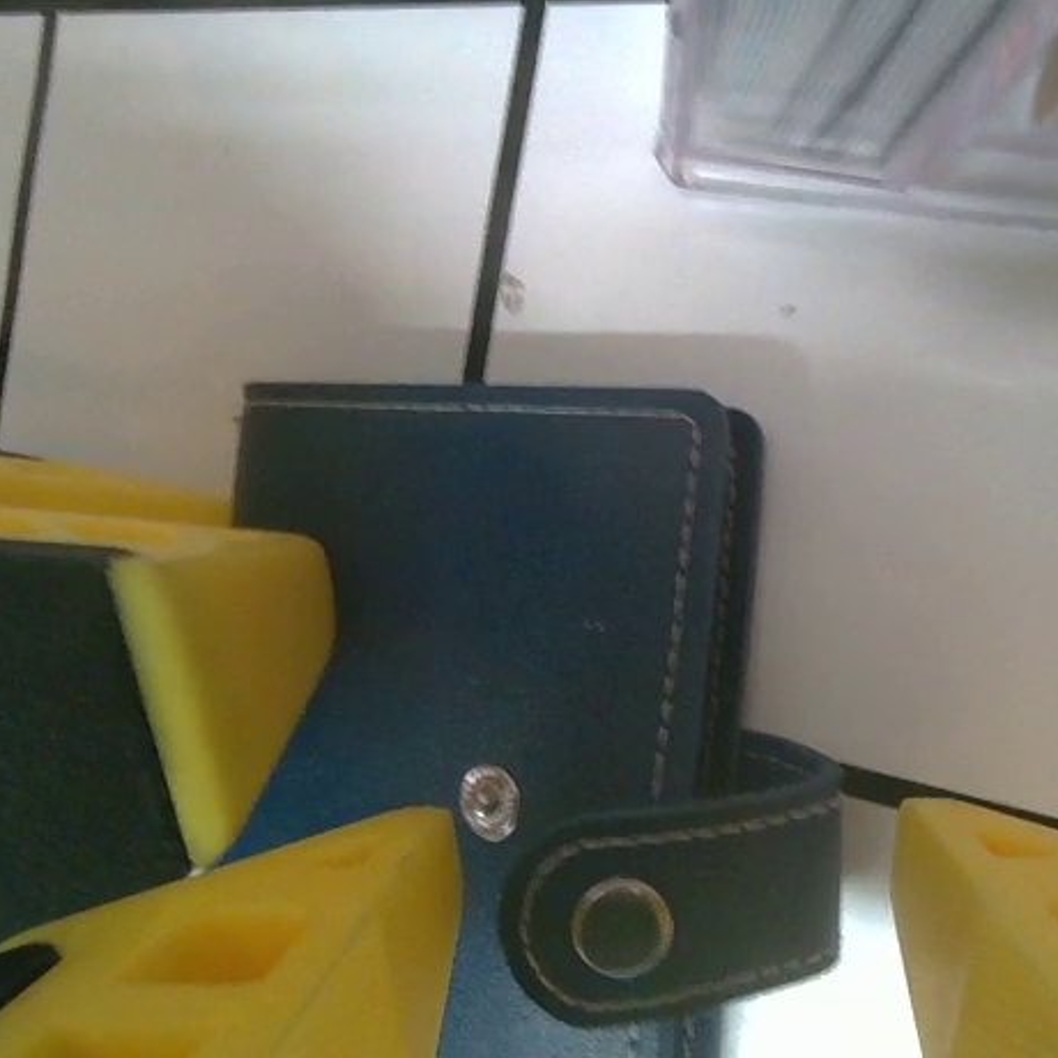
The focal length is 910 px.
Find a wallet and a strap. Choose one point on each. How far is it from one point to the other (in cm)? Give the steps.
Wallet: at (541, 550), depth ~ 11.2 cm
Strap: at (663, 909), depth ~ 9.4 cm
Gap across the image ~ 4.0 cm
Depth gap = 11.2 - 9.4 = 1.8 cm
Straight-line distance = sqrt(gap across the image**2 + depth gap**2) = sqrt(4.0**2 + 1.8**2) = 4.4 cm
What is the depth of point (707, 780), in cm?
10.7
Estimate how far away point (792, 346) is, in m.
0.12
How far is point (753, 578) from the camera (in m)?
0.12
